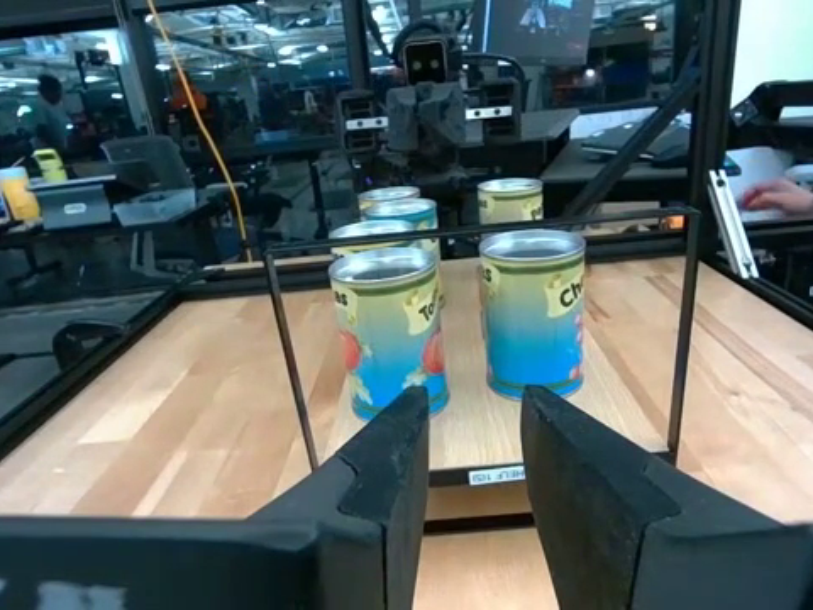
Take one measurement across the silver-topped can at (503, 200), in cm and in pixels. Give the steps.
Real size ~ 6.3 cm
Edges: (480, 202), (541, 197)
Apparent size = sqrt((541 - 480)**2 + (202 - 197)**2) = 61 px
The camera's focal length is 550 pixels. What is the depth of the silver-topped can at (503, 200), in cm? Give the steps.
Distance from the camera = focal length * real size / apparent size = 550 * 6.3 / 61 = 56.8 cm
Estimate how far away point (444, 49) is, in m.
0.553
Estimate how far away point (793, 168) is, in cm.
77.4
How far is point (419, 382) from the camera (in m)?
0.348
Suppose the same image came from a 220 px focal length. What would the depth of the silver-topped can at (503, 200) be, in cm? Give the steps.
Distance from the camera = focal length * real size / apparent size = 220 * 6.3 / 61 = 22.7 cm
